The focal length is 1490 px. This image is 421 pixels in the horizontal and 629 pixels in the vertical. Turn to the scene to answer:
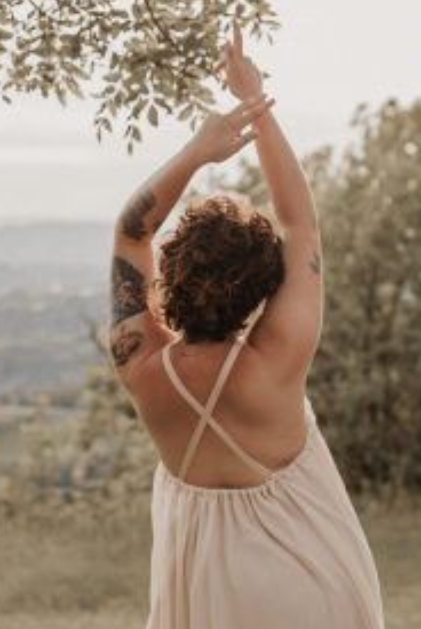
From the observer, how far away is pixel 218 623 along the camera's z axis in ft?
15.2

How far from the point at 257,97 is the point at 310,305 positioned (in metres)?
0.74

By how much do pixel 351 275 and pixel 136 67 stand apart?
19.2 m

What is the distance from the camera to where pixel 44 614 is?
16.2 metres

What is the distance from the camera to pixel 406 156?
2577 centimetres

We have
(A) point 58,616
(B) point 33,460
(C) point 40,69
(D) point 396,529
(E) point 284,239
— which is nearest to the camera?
(E) point 284,239

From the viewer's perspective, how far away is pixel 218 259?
4589mm

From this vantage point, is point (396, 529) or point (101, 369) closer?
point (396, 529)

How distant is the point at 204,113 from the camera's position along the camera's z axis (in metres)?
5.57

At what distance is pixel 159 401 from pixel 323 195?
21417mm

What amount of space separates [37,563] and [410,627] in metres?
5.91

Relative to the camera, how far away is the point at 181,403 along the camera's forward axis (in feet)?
15.4

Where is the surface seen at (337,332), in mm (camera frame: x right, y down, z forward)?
(2097, 303, 24673)

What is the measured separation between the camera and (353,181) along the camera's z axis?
25.8m

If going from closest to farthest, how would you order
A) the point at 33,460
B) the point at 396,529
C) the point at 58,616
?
the point at 58,616 < the point at 396,529 < the point at 33,460

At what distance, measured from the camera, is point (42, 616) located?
16023 mm

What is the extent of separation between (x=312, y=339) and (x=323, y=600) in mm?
822

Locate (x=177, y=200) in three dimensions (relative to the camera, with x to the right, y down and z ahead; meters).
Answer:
(-0.11, -0.37, 4.89)

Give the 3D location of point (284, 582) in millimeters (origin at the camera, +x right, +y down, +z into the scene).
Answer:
(234, 840, 4653)

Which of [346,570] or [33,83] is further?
[33,83]

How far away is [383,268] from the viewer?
24525mm

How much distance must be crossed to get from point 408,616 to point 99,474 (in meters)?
16.3
